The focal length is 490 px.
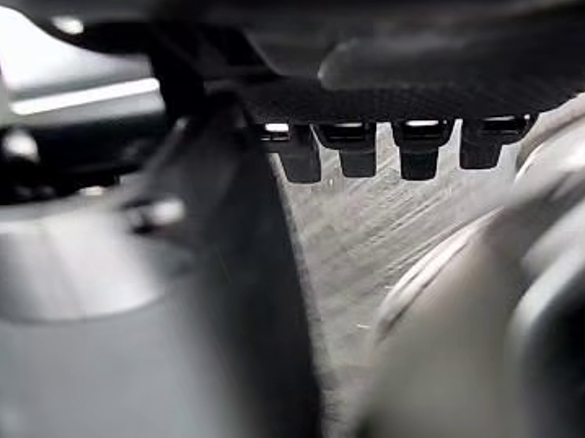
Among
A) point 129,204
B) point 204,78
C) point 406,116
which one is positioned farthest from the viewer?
point 406,116

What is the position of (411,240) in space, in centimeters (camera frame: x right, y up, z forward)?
(15.4, -2.7, 62.9)

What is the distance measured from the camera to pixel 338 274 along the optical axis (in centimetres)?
67.8

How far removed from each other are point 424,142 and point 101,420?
0.089 metres

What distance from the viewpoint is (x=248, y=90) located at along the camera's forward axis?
3.12 inches

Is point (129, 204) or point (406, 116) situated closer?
point (129, 204)

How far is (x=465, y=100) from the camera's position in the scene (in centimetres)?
7.8

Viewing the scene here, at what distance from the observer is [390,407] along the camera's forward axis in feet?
0.335

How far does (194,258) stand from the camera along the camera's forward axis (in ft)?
0.169

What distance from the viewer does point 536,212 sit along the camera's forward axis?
203mm

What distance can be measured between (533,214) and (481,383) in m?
0.109

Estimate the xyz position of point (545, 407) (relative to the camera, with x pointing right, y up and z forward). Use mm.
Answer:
(58, -44, 103)

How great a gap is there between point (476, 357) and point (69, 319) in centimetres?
10.0

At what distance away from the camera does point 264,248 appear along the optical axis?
2.50 inches

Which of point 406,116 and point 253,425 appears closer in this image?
point 253,425

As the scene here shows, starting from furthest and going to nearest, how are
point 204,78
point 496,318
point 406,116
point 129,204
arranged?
point 496,318
point 406,116
point 204,78
point 129,204

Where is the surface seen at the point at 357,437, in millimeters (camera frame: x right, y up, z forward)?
(13, -44, 95)

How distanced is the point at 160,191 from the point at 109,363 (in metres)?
0.018

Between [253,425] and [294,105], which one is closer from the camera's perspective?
[253,425]

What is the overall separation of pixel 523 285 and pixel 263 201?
0.402 ft

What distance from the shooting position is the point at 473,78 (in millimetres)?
64

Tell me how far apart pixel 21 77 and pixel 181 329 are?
0.030 meters

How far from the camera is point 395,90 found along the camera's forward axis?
0.079m
